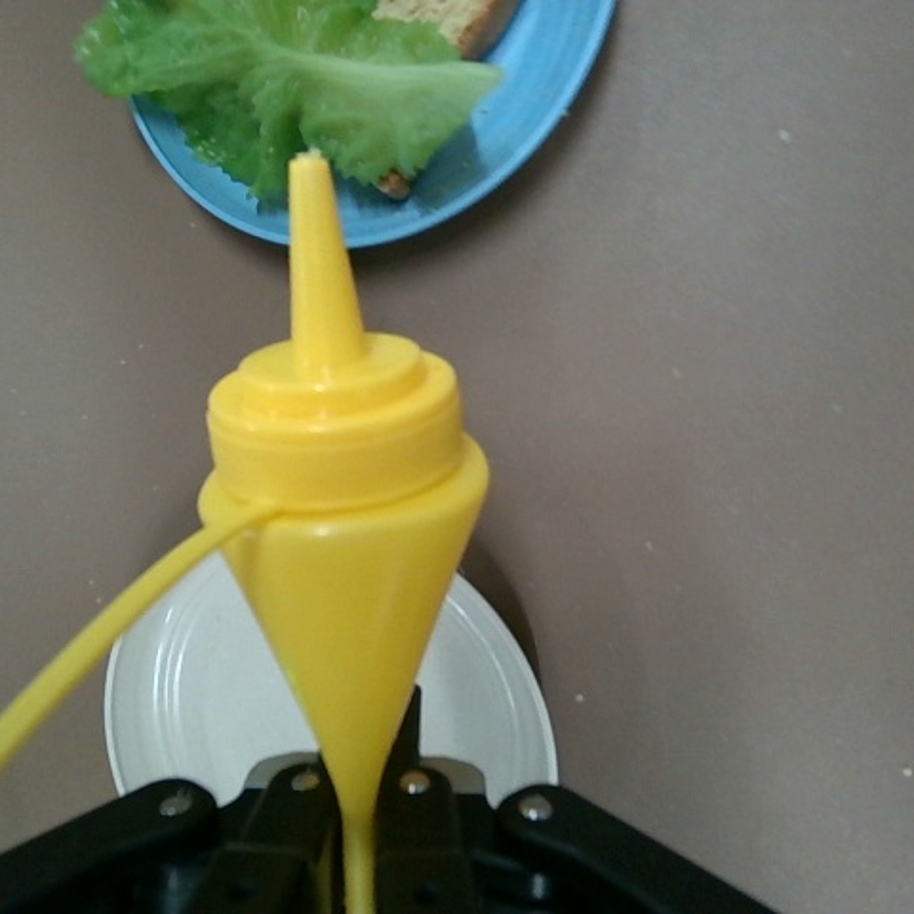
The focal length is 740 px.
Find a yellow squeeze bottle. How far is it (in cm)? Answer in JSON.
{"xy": [336, 427], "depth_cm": 10.1}
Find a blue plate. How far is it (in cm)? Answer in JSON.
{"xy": [551, 42], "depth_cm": 26.2}
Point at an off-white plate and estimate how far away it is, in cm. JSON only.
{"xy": [200, 703], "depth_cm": 33.0}
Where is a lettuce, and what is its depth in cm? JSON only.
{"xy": [263, 80], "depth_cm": 27.2}
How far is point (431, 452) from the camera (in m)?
0.106
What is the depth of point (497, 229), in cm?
28.8
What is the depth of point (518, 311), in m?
0.287
